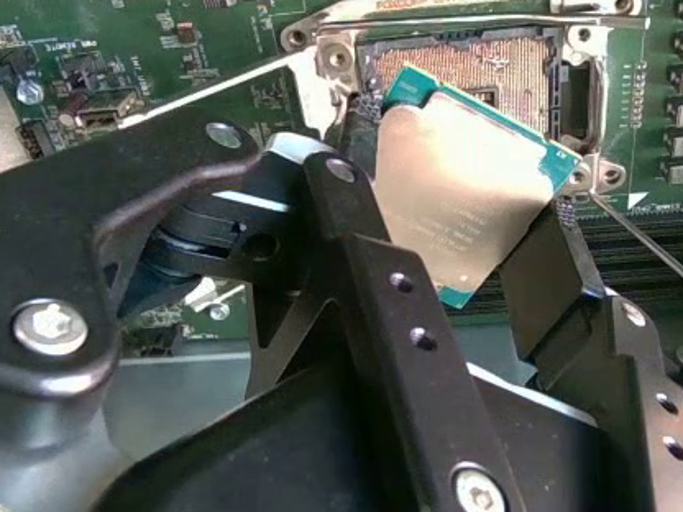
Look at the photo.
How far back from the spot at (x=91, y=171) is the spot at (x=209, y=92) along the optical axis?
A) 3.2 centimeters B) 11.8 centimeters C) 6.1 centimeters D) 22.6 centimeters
B
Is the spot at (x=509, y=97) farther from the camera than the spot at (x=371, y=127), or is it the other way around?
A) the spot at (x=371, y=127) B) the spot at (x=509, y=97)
B
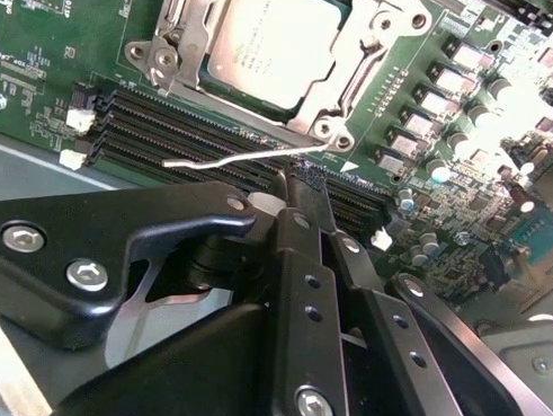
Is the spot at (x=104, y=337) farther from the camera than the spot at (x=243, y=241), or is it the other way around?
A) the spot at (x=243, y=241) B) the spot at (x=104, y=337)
A
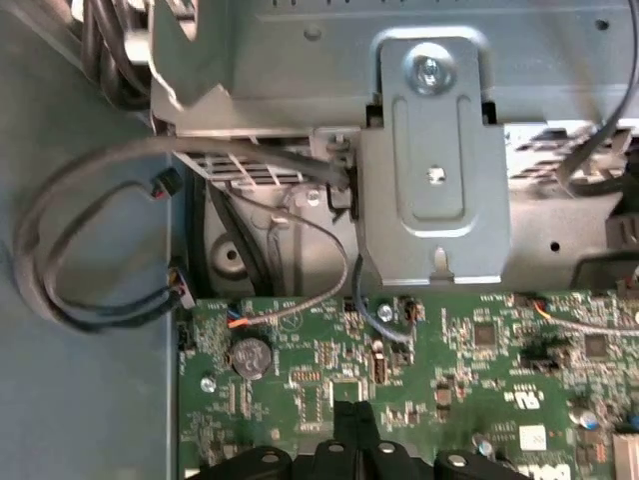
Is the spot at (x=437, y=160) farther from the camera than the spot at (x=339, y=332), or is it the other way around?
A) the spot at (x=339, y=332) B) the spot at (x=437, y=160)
A
